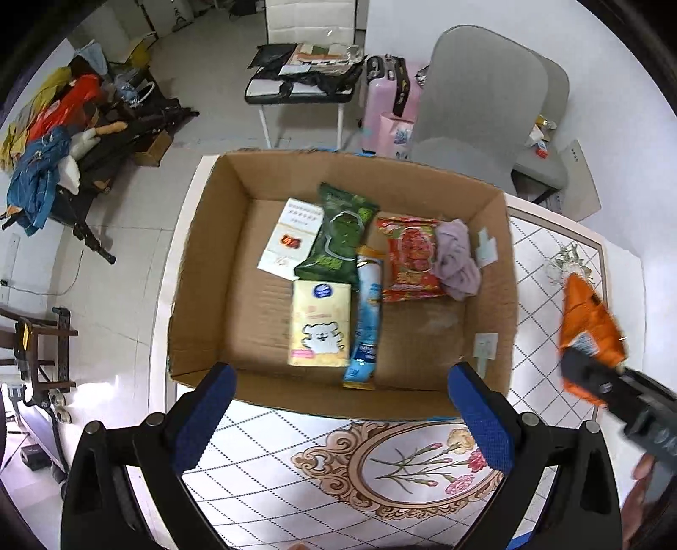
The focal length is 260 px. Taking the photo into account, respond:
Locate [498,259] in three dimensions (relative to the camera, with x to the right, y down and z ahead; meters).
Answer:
(0.184, -0.033, 0.260)

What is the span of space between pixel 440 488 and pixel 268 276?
1.340 feet

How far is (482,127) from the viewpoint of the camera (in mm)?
631

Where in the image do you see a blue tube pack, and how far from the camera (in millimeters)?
[367, 313], 305 millimeters

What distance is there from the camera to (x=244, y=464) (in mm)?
291

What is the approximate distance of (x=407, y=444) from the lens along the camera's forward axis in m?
0.301

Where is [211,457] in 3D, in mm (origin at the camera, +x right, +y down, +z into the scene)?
(-190, 253, 290)

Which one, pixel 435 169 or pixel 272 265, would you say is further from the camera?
pixel 272 265

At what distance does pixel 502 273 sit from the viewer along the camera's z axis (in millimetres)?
251

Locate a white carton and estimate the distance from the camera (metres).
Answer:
(291,236), 0.328 metres

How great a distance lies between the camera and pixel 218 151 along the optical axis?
3.948 ft

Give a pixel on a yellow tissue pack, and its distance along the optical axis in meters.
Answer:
[319,330], 0.273 meters

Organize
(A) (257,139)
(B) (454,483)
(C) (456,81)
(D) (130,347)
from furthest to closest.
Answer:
(A) (257,139) → (D) (130,347) → (C) (456,81) → (B) (454,483)

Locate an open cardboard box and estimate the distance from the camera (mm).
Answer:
(202, 262), 260 mm

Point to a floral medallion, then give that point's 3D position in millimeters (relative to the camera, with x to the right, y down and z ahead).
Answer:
[406, 469], at (94, 258, 293)

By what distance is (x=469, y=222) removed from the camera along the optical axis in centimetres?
33.7

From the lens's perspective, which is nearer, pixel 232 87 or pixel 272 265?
pixel 272 265

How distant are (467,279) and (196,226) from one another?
12.44 inches

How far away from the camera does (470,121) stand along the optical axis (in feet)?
2.050

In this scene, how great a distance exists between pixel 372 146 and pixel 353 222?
89.7 cm

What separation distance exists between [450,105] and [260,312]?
0.774 metres

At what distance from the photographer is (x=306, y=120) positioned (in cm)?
124.4

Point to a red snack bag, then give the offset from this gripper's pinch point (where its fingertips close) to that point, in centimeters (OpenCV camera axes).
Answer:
(410,257), offset (8.7, -7.1, 17.7)
